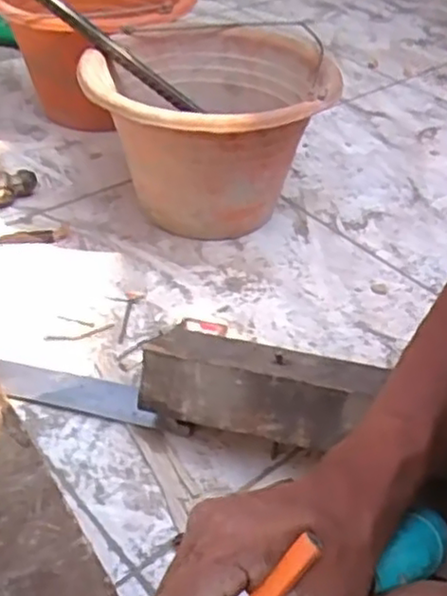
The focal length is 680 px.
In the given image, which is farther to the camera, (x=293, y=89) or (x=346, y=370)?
(x=293, y=89)

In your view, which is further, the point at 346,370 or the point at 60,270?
the point at 60,270

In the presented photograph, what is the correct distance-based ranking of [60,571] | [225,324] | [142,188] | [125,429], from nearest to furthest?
[60,571], [125,429], [225,324], [142,188]

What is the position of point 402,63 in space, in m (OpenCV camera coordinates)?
(0.295, -0.386, 1.101)

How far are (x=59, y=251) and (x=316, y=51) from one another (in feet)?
1.110

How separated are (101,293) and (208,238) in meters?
0.140

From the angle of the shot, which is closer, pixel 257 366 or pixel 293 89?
pixel 257 366

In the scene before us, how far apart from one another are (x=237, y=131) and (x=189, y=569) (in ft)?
1.303

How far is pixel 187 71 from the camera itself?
76.7cm

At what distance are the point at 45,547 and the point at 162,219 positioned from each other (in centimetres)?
40.0

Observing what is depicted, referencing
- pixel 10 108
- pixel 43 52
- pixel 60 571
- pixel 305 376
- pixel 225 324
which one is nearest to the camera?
pixel 60 571

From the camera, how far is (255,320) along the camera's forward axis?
63.6 centimetres

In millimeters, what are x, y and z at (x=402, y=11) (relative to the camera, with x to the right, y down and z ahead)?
(342, -549, 1281)

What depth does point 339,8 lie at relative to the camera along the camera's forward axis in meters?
1.286

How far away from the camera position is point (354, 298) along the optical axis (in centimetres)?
66.6

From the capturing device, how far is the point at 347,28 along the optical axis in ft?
4.010

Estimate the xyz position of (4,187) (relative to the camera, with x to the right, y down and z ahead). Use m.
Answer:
(-0.236, -0.119, 0.738)

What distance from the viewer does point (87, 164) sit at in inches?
32.46

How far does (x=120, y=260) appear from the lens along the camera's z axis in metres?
0.685

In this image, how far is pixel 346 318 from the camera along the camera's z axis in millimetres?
644

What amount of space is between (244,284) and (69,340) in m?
0.180

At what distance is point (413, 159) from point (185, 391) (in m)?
0.544

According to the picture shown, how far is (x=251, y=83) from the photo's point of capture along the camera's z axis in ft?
2.528
